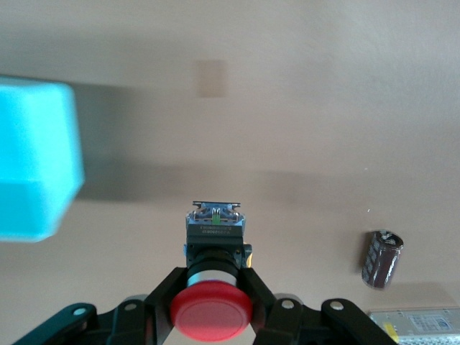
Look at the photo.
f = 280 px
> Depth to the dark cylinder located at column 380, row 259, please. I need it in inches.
11.7 inches
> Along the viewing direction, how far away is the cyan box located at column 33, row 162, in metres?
0.179 metres
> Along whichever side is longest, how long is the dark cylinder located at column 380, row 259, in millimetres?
66 millimetres
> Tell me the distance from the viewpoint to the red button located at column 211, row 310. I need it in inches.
4.9 inches
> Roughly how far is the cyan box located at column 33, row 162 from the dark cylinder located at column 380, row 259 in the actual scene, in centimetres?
32.6 centimetres
